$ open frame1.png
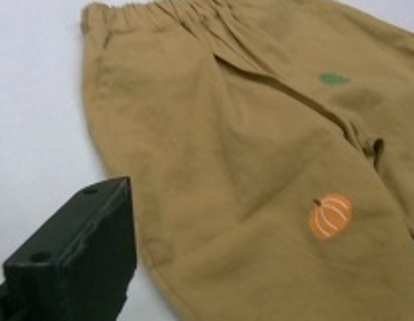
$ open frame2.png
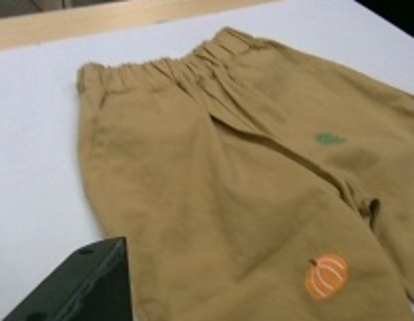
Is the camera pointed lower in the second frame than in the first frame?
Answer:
no
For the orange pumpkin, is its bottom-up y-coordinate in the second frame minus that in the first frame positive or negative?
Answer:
negative
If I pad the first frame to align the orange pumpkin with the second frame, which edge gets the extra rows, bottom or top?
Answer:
top
